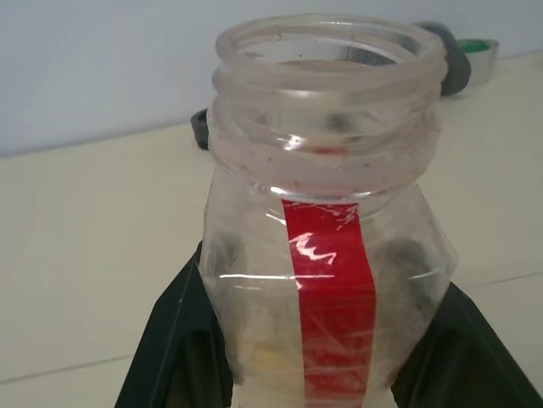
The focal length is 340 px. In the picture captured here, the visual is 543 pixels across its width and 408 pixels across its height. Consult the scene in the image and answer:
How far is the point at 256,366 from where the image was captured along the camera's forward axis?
2.60 inches

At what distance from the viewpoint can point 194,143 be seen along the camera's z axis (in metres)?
0.398

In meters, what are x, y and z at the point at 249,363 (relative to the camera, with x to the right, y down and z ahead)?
(-0.004, 0.032, 0.066)

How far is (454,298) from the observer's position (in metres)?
0.068

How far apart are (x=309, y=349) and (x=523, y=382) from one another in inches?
1.47

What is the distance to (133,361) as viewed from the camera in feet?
0.185

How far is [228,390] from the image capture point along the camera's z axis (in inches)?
2.74

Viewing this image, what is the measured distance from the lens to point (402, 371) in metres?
0.068

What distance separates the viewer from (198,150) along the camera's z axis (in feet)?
1.239

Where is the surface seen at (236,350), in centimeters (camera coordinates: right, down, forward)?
(-0.7, 2.9, 6.6)

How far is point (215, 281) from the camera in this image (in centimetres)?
6.6

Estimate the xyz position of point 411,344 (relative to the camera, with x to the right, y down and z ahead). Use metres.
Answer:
(0.028, 0.028, 0.066)

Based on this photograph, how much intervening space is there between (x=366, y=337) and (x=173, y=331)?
3.5cm

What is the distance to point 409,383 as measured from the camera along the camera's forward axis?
0.067 metres

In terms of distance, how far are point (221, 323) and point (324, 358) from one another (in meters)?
0.021
